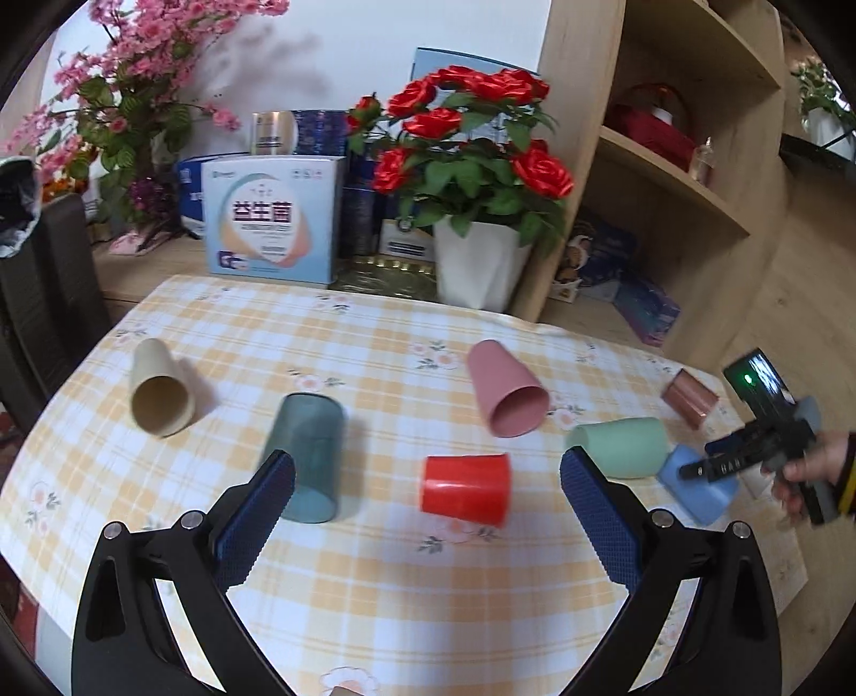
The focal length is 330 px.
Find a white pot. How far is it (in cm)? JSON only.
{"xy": [476, 268], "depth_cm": 48.1}
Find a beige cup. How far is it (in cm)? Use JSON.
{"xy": [161, 391], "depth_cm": 26.0}
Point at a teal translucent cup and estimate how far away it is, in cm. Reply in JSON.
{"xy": [311, 463], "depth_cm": 20.9}
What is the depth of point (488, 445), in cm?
32.8
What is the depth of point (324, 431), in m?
0.24
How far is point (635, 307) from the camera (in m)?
0.69
